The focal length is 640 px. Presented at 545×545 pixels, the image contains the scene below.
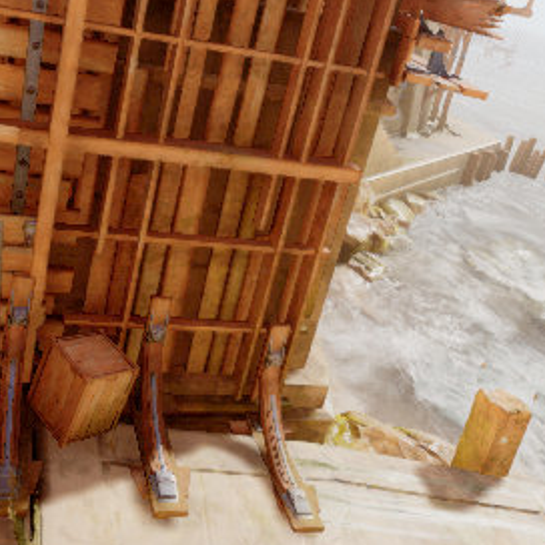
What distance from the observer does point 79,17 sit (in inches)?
168

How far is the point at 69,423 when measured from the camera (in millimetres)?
5207

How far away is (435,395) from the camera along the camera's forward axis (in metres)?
14.2

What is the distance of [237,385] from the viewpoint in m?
6.76

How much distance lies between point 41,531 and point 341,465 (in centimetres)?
324

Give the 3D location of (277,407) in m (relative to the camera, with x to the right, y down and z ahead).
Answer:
(-0.01, 1.24, 6.62)

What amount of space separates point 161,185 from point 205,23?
4.82ft

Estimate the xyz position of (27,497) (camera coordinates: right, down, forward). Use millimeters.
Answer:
(-1768, 1565, 4699)

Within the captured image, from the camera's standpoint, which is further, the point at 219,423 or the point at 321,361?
the point at 321,361

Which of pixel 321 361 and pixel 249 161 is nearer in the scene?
pixel 249 161

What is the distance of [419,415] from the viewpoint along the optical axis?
12770mm

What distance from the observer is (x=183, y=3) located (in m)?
4.71

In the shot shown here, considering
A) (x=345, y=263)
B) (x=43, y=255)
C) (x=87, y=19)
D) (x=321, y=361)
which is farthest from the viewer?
(x=345, y=263)

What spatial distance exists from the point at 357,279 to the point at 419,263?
327 cm

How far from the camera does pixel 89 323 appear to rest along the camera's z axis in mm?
5794

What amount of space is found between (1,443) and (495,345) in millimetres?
13924

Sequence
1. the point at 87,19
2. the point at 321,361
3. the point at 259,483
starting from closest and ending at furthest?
the point at 87,19
the point at 259,483
the point at 321,361

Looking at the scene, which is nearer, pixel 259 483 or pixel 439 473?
pixel 259 483

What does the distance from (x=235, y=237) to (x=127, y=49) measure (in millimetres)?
2149

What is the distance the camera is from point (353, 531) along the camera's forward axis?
20.4ft

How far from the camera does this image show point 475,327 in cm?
1724

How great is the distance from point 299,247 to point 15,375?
279 centimetres

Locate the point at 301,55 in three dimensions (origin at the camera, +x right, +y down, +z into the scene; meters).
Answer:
(0.24, -1.83, 5.24)
